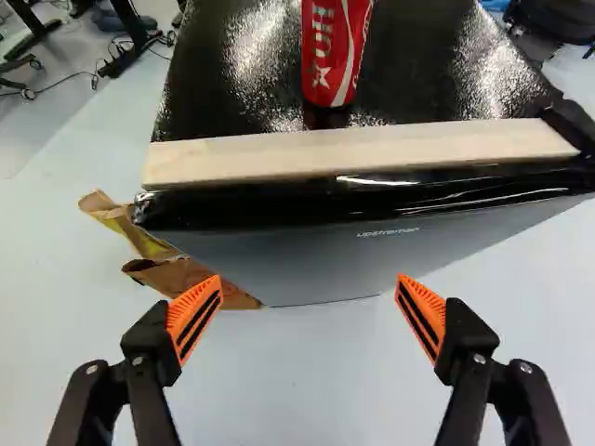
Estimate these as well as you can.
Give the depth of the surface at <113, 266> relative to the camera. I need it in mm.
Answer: The surface at <113, 266> sits about 978 mm away.
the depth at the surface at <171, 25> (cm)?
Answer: Roughly 178 cm.
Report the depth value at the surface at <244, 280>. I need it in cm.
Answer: The camera is 40 cm from the surface at <244, 280>.
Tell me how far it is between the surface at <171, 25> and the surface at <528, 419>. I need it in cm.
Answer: Straight line: 275 cm.
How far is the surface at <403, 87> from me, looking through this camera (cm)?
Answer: Around 25 cm.
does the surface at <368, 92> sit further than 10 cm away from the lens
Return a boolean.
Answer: True
